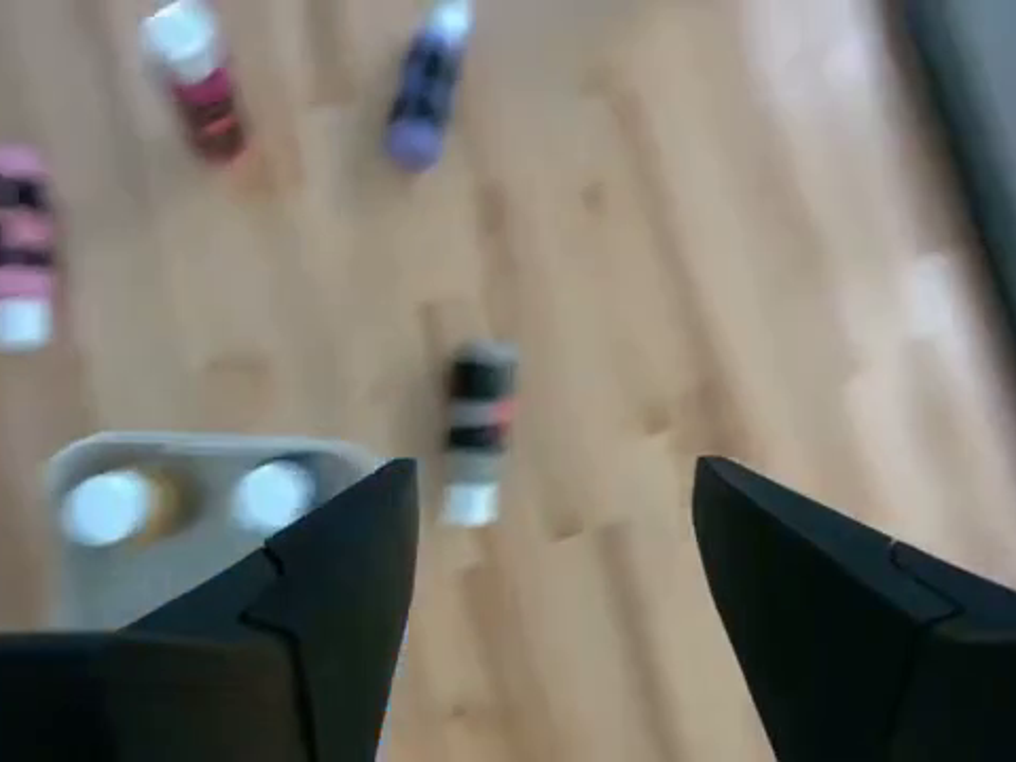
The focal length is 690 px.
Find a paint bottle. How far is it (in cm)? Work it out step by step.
Position in the image: (183, 41)
Edge pixels: (173, 92), (228, 70)
Size in the image = sqrt((228 - 173)^2 + (92 - 70)^2) = 59 px
Actual size ≈ 2.7 cm
Distance = focal length * actual size / size in the image = 690 * 2.7 / 59 = 31.6 cm
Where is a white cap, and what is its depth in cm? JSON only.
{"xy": [17, 318], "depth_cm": 33.4}
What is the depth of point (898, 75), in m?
0.511
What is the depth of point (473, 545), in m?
0.393
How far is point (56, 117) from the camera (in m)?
0.379
